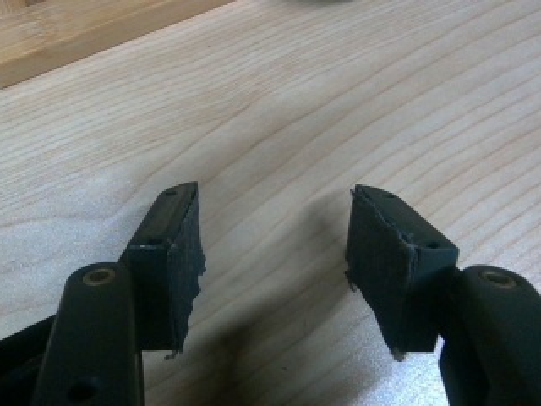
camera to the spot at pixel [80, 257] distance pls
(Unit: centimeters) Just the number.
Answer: 10.4
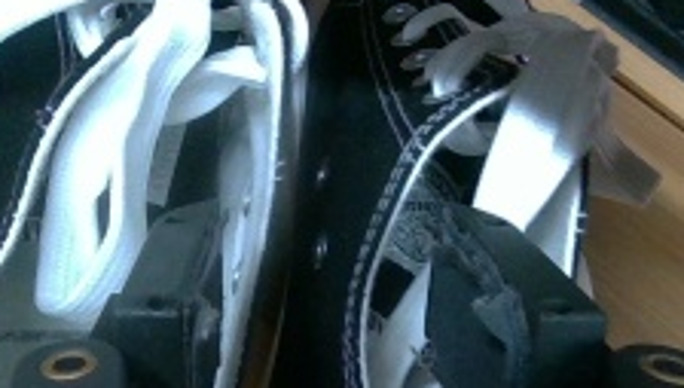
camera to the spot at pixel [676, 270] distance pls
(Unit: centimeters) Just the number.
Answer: 24.3
